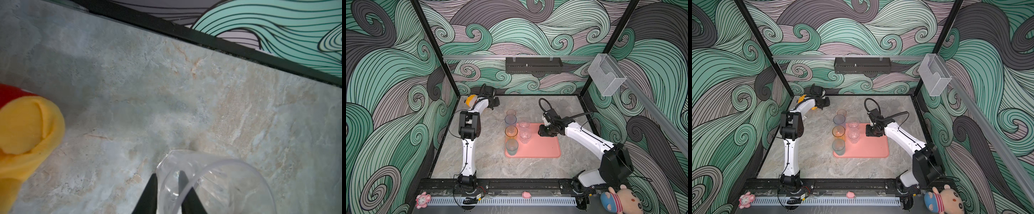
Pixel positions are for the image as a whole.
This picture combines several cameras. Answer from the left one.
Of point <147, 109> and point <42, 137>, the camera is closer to point <42, 137>.
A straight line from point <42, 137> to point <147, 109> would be 0.10 m long.
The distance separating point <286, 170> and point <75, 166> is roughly 0.33 m.
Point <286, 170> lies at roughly 0.22 m from the camera.
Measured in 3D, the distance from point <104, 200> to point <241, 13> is 0.30 m.
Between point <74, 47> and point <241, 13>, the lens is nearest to point <74, 47>.
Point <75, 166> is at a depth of 0.13 m.
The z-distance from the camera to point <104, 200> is 0.14 m.
